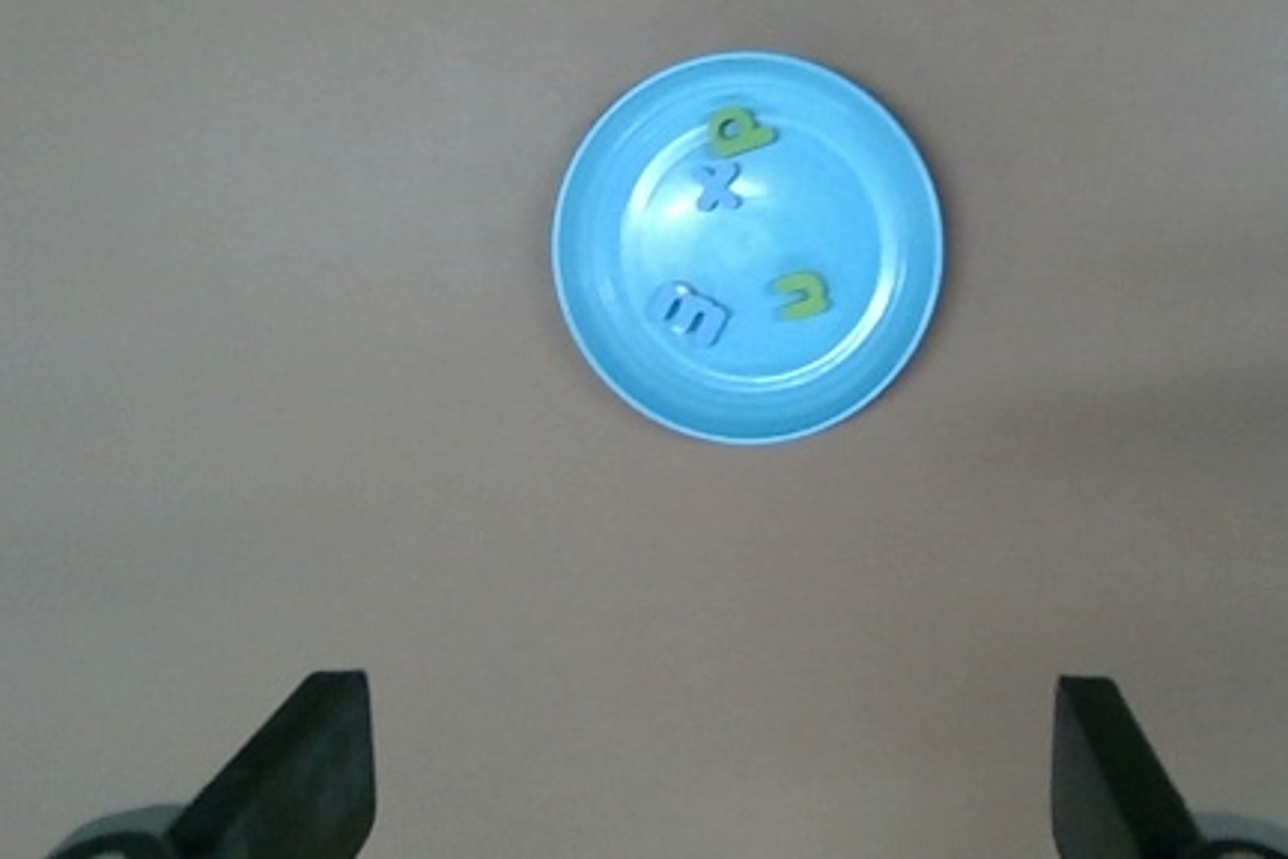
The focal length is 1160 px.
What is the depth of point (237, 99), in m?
0.629
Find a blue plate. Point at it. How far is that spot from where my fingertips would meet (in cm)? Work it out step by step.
Where the fingertips would meet: pixel (712, 741), depth: about 16.4 cm
Blue plate: pixel (746, 246), depth: about 61.0 cm
Ahead = object depth - fingertip depth = 61.0 - 16.4 = 44.6 cm
Right of the fingertips: about -1.0 cm
Down from the fingertips: about -9.3 cm
Straight-line distance = sqrt(ahead^2 + right^2 + down^2) = sqrt(44.6^2 + (-1.0)^2 + (-9.3)^2) = 45.6 cm
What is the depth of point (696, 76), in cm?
59.1
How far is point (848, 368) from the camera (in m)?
0.605
